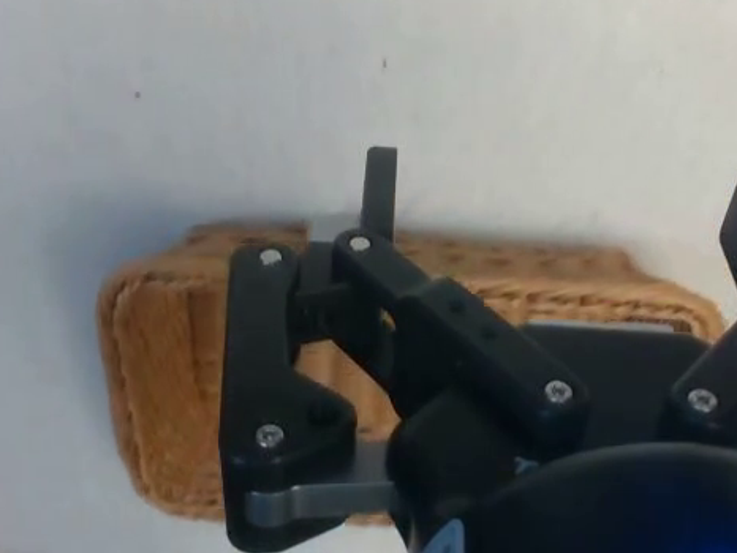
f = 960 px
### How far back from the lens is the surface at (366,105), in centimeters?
about 45.1 centimeters

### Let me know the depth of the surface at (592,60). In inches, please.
about 17.1 inches

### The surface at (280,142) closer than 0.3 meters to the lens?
no

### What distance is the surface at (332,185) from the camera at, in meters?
about 0.479 meters

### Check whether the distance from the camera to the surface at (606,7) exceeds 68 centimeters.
no

